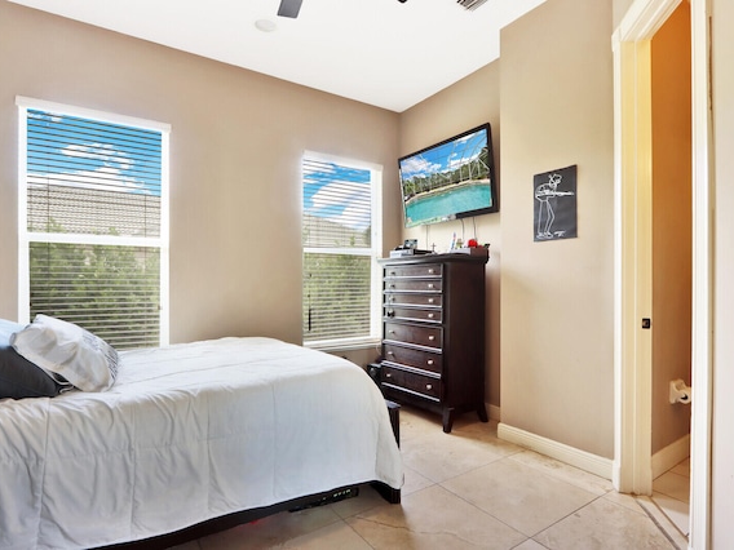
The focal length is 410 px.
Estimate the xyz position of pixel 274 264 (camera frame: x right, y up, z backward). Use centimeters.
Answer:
(-79, 9, -353)

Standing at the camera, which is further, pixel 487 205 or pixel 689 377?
pixel 487 205

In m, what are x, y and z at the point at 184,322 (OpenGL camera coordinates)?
(-1.38, -0.36, -3.13)

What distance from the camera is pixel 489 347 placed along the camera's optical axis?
3.16 m

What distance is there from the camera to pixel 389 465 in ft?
6.23

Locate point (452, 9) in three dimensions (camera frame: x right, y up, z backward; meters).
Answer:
(0.56, 1.73, -2.61)

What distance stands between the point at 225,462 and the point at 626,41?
2684mm

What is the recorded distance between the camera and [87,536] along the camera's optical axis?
1.36m

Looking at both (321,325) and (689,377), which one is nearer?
(689,377)

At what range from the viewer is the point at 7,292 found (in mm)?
2636

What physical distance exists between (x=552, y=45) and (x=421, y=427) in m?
2.71

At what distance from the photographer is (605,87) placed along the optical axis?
218 cm

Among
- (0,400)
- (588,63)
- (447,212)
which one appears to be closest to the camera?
(0,400)

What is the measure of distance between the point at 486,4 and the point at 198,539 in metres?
3.26

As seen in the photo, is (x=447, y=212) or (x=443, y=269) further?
(x=447, y=212)

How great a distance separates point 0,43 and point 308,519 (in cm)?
336

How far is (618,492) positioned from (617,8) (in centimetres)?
251

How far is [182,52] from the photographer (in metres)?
3.17

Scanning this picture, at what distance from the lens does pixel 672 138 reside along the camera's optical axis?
2.21 m

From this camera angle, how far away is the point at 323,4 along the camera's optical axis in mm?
2574

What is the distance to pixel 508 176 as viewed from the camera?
109 inches

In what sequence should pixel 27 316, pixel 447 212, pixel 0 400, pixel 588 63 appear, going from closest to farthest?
pixel 0 400, pixel 588 63, pixel 27 316, pixel 447 212

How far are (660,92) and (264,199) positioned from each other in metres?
2.84
